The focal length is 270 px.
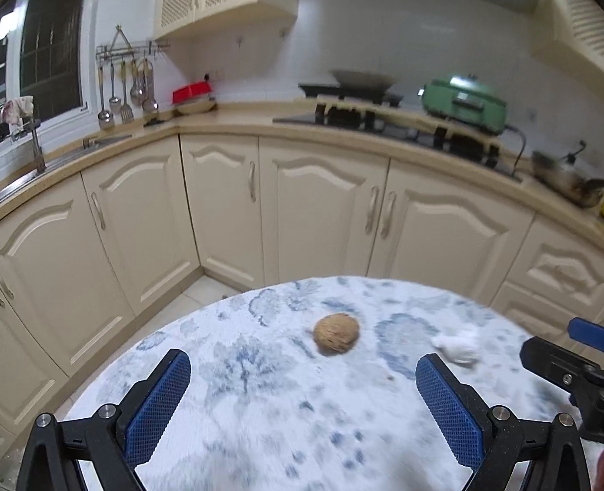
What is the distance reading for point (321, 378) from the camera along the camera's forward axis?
26.9cm

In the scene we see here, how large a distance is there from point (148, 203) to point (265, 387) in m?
0.986

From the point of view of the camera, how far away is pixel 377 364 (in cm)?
28.1

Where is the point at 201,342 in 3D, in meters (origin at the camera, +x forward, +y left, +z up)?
(0.296, 0.119, -0.113)

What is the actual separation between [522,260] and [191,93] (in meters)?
1.705

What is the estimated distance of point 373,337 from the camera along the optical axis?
31.3 centimetres

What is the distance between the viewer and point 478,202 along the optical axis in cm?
59.7

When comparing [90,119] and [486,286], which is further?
[90,119]

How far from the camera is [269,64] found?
4.172 ft

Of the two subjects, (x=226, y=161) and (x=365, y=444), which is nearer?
(x=365, y=444)

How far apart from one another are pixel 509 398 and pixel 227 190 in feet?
3.601

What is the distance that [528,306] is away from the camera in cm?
61.7

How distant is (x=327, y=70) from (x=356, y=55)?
169mm

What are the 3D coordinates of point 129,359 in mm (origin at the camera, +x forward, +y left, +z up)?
(259, 205, -131)

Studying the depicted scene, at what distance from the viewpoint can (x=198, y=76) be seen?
1367mm

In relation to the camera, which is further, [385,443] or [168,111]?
[168,111]

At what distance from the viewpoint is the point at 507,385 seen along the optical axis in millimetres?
236
